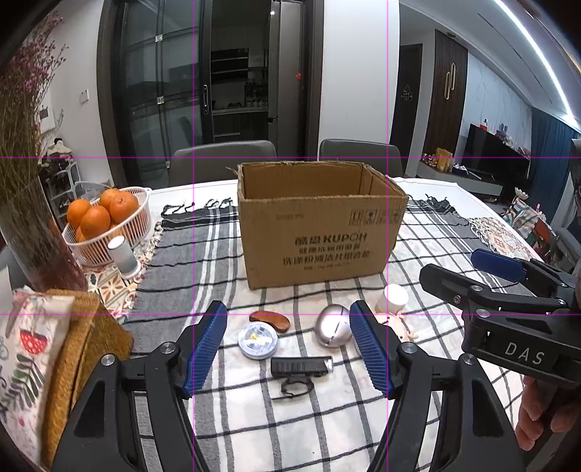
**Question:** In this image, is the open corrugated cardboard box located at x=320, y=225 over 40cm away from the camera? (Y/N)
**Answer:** N.

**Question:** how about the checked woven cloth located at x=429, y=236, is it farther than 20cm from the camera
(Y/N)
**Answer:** Y.

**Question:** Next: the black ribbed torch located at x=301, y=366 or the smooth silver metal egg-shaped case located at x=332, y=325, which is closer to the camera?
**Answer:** black ribbed torch

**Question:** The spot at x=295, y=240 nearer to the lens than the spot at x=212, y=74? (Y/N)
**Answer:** Y.

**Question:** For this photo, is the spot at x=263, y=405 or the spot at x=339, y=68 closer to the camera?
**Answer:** spot at x=263, y=405

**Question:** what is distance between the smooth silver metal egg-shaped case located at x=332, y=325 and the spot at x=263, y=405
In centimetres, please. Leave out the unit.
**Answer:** 12.9

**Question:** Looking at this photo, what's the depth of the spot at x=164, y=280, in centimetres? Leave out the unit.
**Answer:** 34.0

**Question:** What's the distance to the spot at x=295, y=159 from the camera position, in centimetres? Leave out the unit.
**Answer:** 171.6

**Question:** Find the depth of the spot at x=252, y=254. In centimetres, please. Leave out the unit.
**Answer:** 28.9

